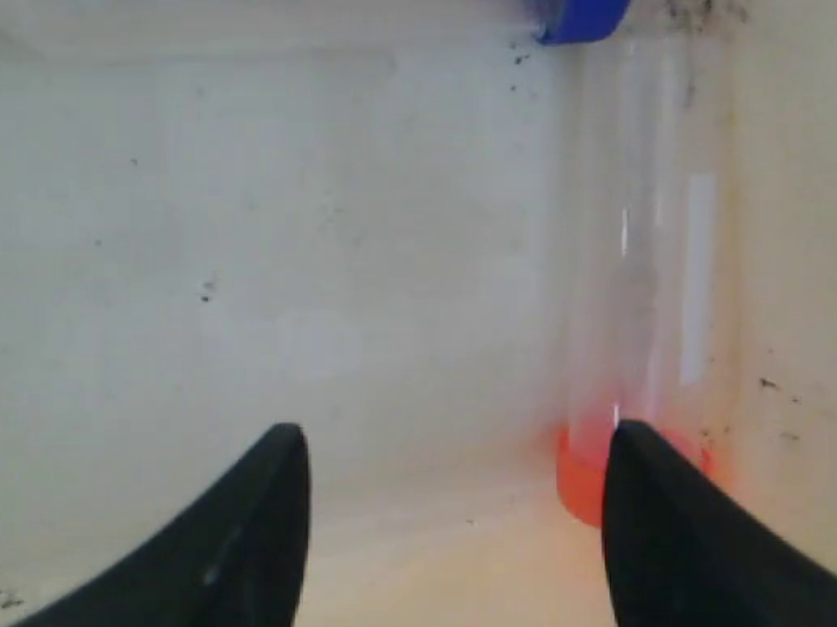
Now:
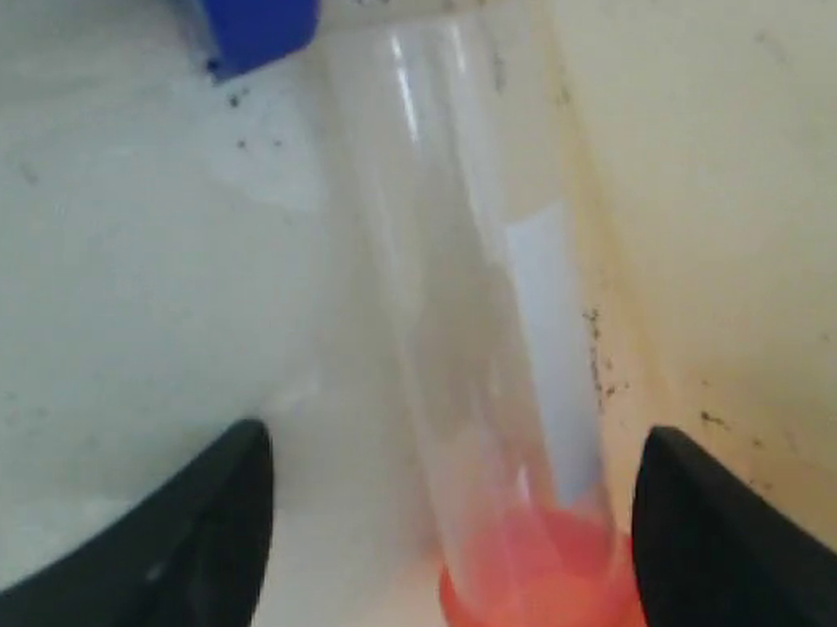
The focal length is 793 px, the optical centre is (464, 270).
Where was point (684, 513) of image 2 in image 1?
on the gripper
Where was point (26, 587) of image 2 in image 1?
on the gripper
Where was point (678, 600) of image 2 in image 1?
on the gripper
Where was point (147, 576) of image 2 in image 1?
on the gripper
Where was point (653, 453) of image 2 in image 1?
on the gripper
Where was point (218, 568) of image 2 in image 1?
on the gripper
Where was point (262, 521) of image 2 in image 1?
on the gripper
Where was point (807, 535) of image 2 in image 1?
on the gripper
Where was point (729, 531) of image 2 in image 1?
on the gripper
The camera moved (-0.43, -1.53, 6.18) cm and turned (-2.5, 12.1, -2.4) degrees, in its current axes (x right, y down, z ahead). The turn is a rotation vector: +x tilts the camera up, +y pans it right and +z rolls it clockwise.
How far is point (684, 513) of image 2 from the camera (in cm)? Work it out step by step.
In image 1: it moves with the camera, so can't triangulate
Depth ≈ 10.0 cm
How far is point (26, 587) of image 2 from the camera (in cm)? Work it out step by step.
In image 1: it moves with the camera, so can't triangulate
Depth ≈ 7.3 cm
